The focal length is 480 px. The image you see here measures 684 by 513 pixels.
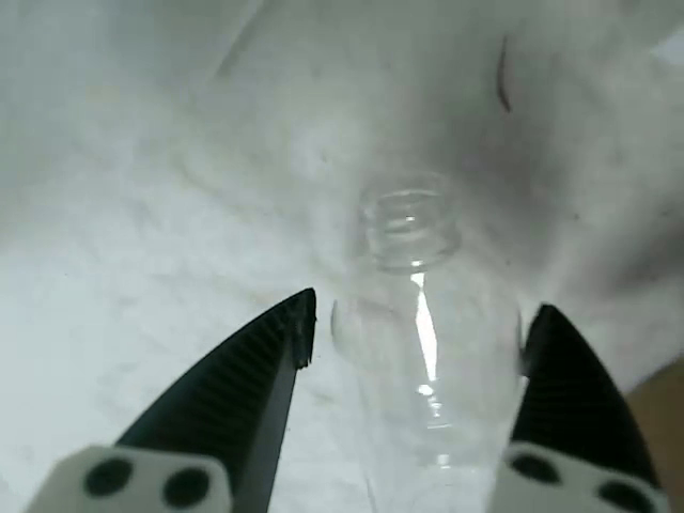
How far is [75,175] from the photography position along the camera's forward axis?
0.135 metres

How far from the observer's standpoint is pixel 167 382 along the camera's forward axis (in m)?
0.165

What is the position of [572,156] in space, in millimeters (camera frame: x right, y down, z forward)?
(51, -23, 112)

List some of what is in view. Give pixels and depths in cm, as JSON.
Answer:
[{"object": "uncapped bottle", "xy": [428, 321], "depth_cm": 13.8}]

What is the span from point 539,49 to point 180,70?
83 mm

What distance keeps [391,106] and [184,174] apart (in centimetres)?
5.8

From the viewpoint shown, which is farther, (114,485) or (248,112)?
(248,112)

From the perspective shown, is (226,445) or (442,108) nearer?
(226,445)

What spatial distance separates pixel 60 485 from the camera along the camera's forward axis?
0.232 ft

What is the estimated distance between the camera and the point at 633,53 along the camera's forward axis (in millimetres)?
101

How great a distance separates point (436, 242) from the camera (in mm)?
128

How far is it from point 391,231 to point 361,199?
1.2cm

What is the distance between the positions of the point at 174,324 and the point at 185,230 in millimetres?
34

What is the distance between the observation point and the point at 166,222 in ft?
0.450

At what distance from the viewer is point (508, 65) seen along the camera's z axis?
10.5 centimetres

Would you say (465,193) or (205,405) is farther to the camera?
(465,193)

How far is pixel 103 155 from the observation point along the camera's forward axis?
0.131m

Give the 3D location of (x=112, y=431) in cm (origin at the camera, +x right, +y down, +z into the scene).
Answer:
(-8.9, 6.5, 18.1)
